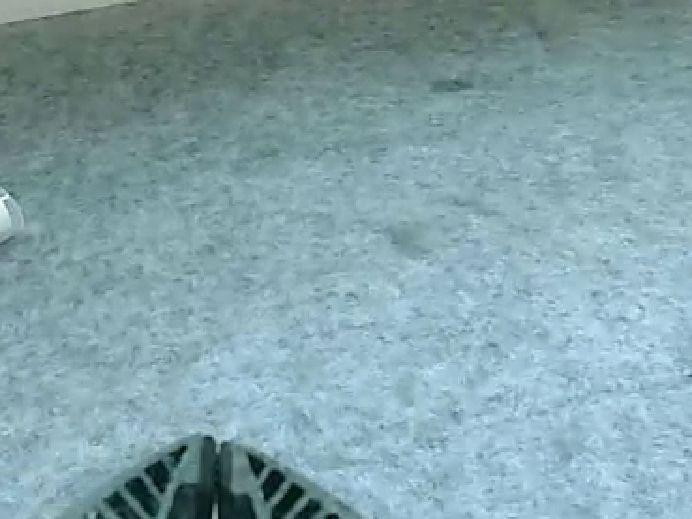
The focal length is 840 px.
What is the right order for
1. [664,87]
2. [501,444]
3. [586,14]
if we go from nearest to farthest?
1. [501,444]
2. [664,87]
3. [586,14]

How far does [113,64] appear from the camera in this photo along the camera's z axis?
1.261 feet

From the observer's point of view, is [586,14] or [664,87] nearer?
[664,87]

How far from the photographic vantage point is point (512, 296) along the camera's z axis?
28.7 centimetres

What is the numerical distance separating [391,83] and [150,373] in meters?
0.192

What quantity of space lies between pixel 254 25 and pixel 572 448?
10.46 inches

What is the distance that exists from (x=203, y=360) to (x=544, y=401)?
10.3cm

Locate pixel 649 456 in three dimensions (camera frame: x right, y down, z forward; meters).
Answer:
(0.084, 0.055, 0.241)

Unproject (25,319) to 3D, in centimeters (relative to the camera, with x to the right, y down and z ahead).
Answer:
(-10.4, 1.9, 26.6)

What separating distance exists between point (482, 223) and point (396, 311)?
58 mm

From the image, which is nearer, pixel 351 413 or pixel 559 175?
pixel 351 413

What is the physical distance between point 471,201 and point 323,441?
0.126 meters

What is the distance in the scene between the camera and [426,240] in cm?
30.6

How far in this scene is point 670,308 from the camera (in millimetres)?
288

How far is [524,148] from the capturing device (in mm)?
353

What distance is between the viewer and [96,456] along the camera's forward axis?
0.752 ft

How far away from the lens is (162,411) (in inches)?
9.53

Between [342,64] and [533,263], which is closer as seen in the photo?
[533,263]

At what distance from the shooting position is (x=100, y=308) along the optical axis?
272 mm

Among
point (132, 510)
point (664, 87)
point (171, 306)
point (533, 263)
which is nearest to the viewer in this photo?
point (132, 510)

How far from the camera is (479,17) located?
434 millimetres

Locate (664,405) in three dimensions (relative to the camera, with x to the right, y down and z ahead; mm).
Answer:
(93, 43, 256)

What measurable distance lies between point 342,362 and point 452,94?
0.166 meters
